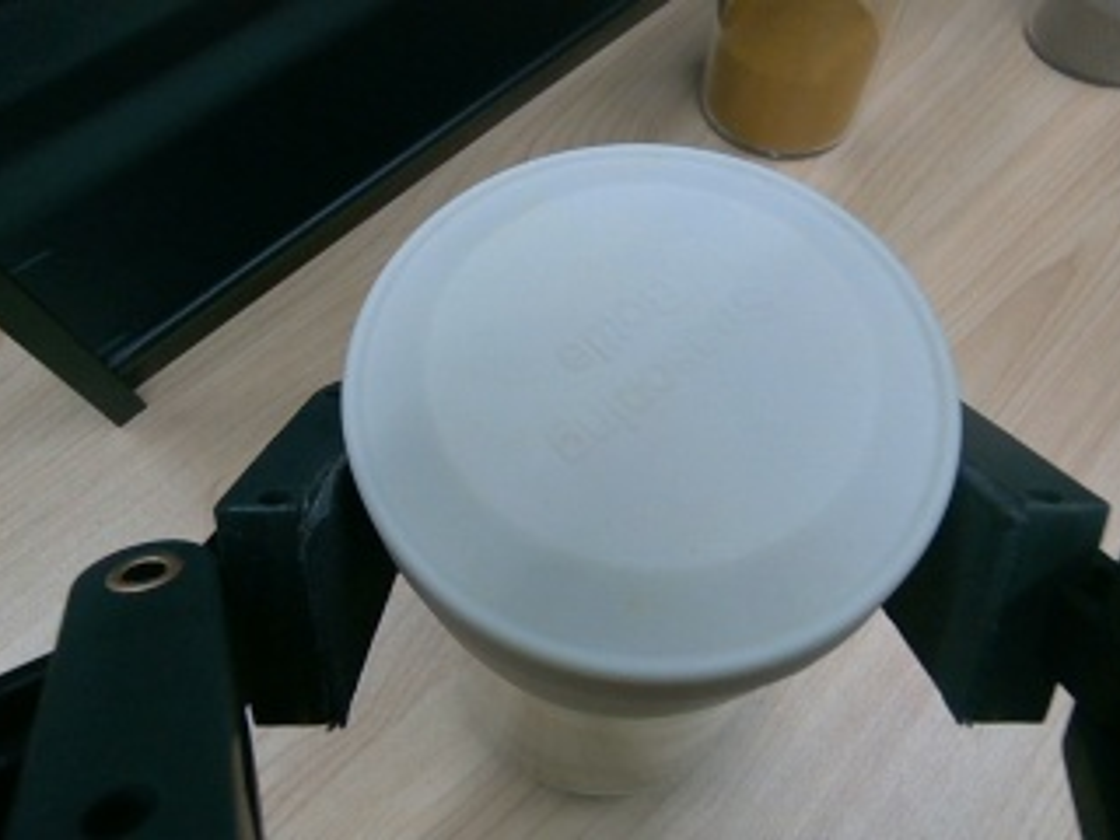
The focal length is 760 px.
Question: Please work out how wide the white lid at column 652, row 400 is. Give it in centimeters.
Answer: 7cm

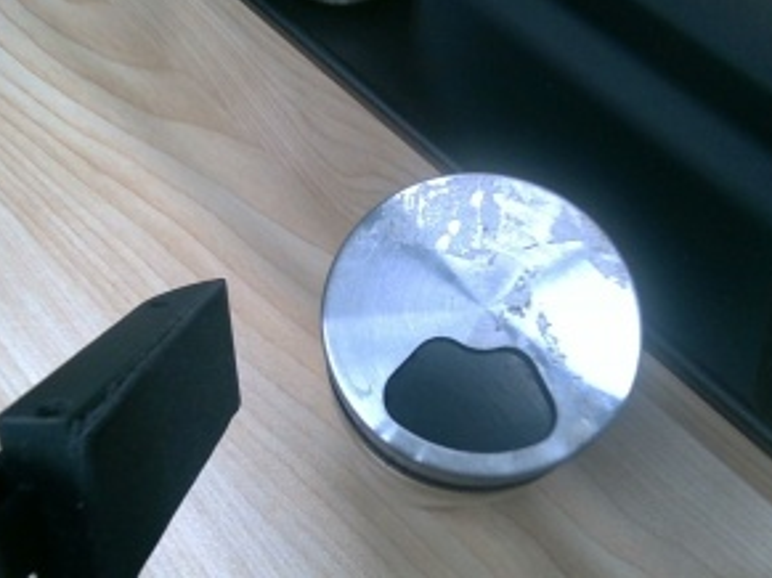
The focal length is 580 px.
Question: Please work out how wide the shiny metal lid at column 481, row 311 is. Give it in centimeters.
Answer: 6cm

